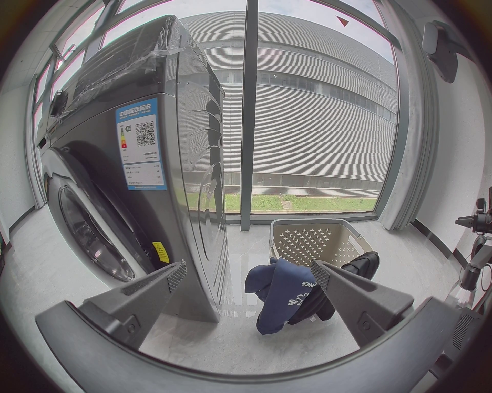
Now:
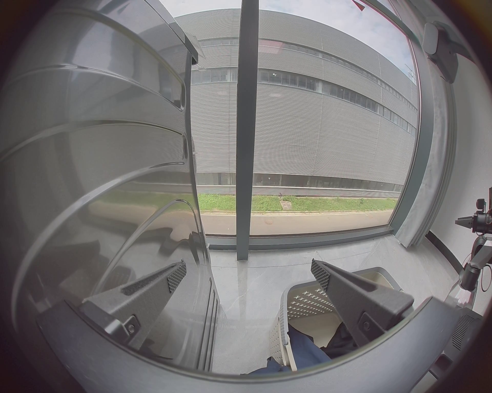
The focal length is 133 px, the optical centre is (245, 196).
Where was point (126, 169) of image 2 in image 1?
[213, 144]
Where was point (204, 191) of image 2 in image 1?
hidden
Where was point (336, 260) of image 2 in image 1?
hidden
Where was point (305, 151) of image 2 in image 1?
[291, 148]
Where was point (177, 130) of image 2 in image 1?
[220, 133]
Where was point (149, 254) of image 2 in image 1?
[214, 176]
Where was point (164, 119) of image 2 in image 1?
[218, 129]
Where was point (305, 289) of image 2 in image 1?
[286, 227]
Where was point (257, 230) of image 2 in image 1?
[257, 209]
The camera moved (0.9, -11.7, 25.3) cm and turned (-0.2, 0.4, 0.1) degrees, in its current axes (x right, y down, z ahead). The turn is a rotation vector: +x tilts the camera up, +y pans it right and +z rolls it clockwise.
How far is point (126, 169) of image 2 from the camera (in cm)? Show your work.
Match in image 1: (213, 144)
Lens distortion: too large to triangulate
Depth ≈ 8.6 cm
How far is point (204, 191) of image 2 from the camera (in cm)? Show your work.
Match in image 1: hidden, so can't triangulate
Depth ≈ 71.0 cm
